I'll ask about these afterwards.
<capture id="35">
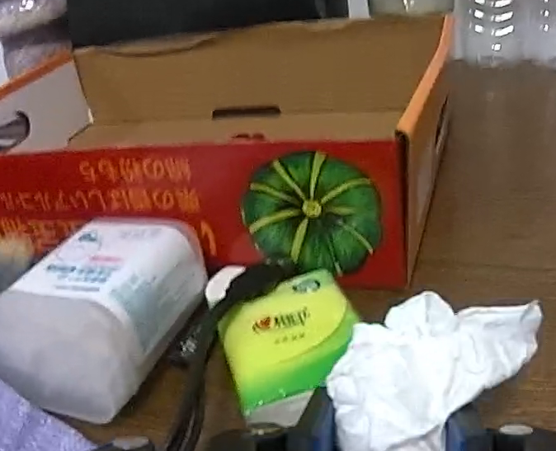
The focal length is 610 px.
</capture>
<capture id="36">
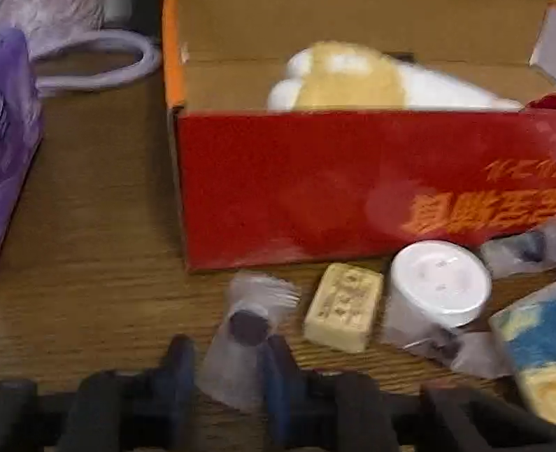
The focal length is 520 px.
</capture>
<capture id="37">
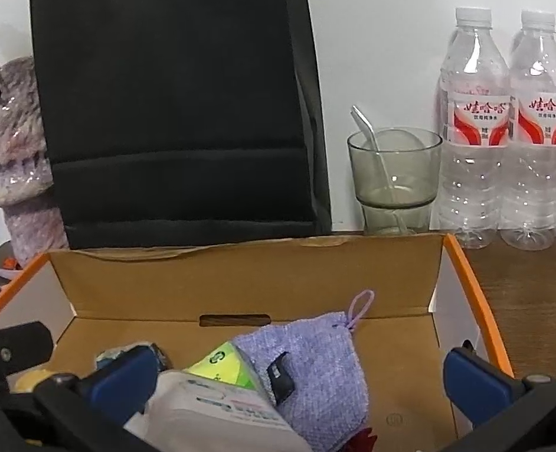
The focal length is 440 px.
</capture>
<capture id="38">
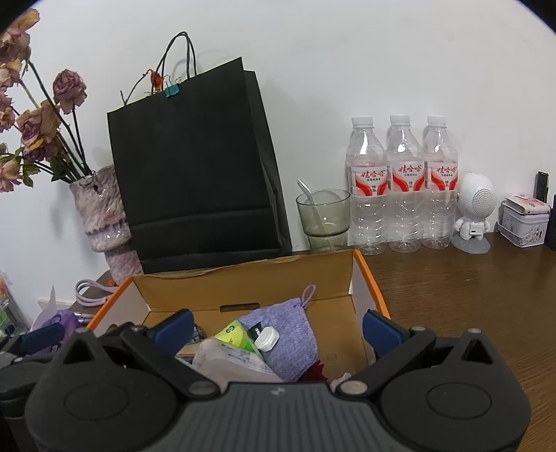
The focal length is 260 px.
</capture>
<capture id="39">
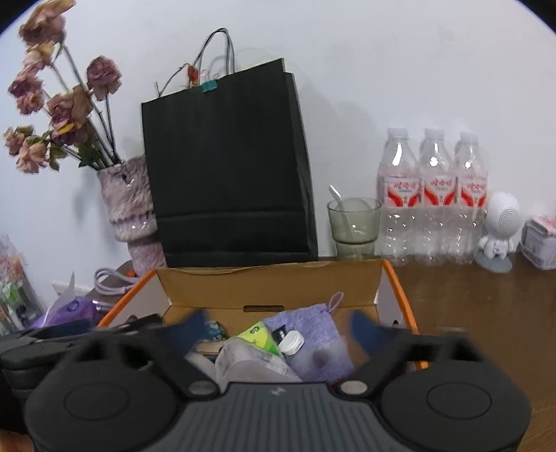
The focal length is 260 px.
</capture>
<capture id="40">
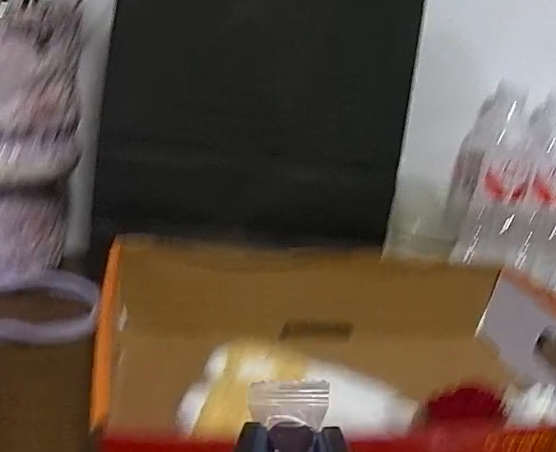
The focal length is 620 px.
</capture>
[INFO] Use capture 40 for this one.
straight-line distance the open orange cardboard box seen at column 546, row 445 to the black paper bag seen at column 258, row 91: 0.351 meters
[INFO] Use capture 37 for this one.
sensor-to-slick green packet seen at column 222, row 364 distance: 0.263 meters
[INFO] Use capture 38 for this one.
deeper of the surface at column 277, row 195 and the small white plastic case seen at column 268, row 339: the surface at column 277, row 195
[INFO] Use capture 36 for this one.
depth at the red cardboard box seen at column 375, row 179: 0.187 meters
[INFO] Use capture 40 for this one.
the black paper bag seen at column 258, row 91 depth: 0.505 meters
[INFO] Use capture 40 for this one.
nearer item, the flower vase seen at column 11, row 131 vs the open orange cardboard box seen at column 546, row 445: the open orange cardboard box
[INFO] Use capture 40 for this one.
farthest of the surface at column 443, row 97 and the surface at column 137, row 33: the surface at column 443, row 97
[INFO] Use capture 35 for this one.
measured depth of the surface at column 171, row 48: 0.487 meters
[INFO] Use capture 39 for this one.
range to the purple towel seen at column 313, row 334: 0.246 meters
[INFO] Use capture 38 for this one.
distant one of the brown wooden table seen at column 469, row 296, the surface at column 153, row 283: the surface at column 153, row 283
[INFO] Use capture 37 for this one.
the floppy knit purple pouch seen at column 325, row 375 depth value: 0.221 meters
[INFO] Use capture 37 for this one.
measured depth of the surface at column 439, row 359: 0.280 meters
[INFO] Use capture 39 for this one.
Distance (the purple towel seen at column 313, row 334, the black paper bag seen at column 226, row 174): 0.245 meters
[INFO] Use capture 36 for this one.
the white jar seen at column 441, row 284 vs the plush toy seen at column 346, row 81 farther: the plush toy
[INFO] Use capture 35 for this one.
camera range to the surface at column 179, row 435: 0.188 meters
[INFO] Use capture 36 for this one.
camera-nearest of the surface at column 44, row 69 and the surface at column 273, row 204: the surface at column 273, row 204
